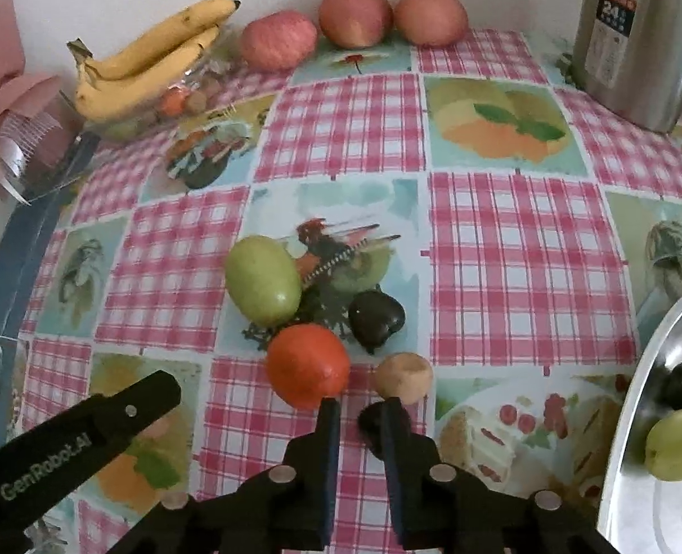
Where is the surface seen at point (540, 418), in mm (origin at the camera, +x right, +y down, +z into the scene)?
(96, 65, 135)

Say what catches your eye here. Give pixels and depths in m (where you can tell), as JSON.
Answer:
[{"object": "green mango", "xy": [263, 281], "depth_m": 0.162}, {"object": "dark fruit", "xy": [375, 316], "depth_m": 0.158}, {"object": "dark plum", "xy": [371, 420]}, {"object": "brown fruit", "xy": [404, 378], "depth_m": 0.140}, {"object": "steel kettle", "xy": [638, 28]}]

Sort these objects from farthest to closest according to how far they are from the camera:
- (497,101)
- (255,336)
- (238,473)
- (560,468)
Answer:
(497,101) → (255,336) → (238,473) → (560,468)

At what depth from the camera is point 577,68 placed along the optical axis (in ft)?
0.747

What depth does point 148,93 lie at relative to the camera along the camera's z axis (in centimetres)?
27.2

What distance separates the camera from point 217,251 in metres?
0.220

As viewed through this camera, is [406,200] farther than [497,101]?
No

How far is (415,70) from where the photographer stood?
264mm

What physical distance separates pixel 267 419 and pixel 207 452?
0.043 meters

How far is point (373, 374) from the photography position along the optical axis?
164 millimetres

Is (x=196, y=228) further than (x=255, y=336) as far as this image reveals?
Yes

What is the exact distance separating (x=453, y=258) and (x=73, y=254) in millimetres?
343

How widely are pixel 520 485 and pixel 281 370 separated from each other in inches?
4.90

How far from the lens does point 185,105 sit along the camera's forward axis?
30.3 cm

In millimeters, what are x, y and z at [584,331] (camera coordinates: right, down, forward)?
(127, 25, 147)

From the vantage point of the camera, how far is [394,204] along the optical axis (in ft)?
0.671

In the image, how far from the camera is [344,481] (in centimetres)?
14.3

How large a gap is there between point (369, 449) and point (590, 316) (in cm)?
13.5
